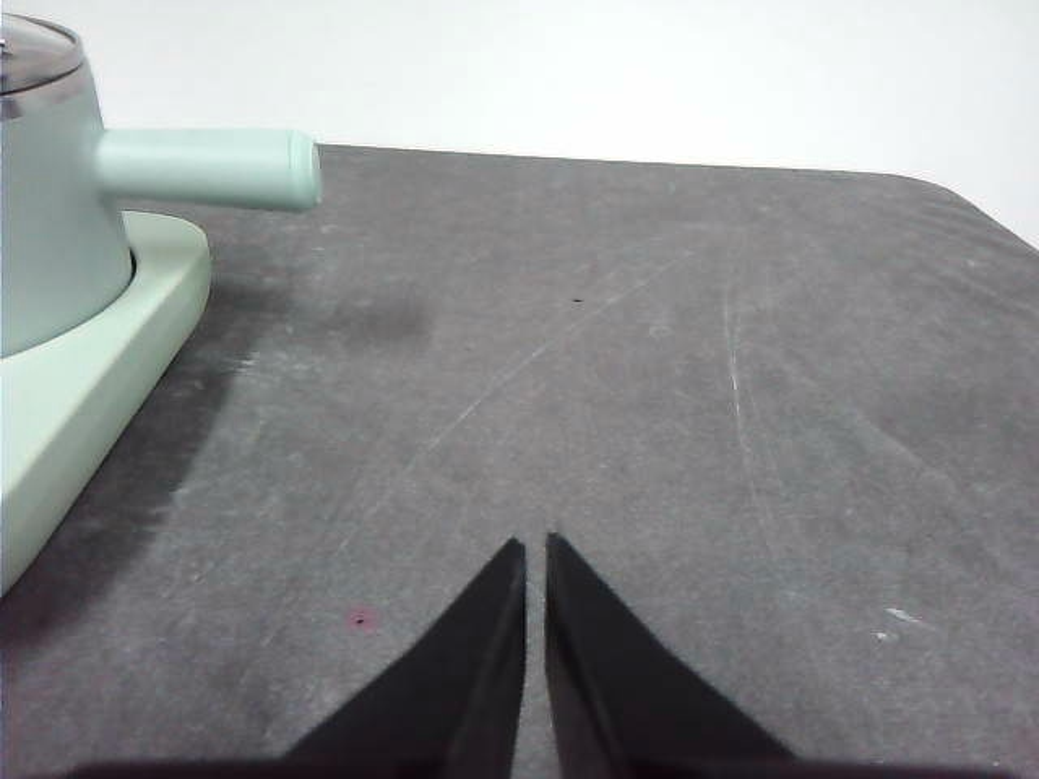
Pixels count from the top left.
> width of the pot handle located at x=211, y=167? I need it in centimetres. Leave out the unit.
2.8
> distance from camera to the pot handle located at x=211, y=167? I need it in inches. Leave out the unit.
11.0
